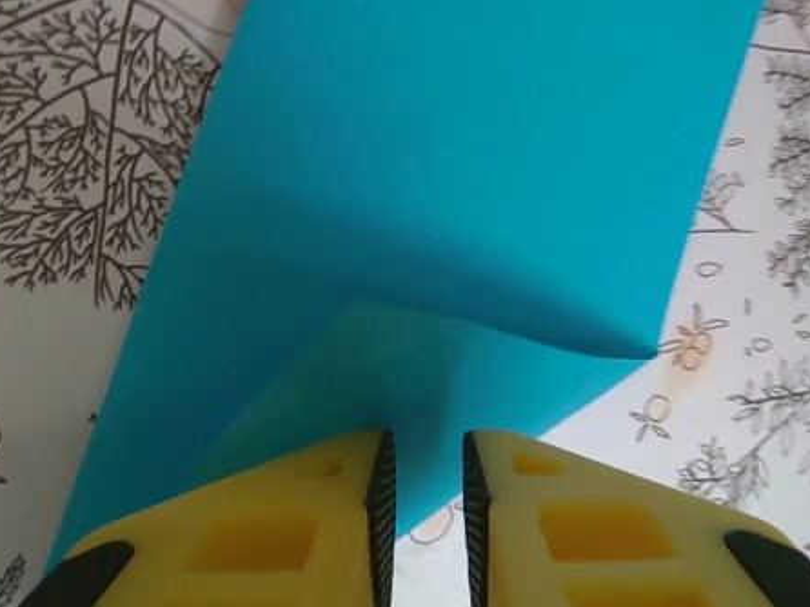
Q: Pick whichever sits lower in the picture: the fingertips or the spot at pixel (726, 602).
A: The spot at pixel (726, 602).
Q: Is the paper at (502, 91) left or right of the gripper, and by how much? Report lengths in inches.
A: 0.5 in to the right.
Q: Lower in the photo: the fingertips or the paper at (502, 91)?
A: The fingertips.
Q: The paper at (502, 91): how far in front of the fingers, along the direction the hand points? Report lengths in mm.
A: 51 mm.
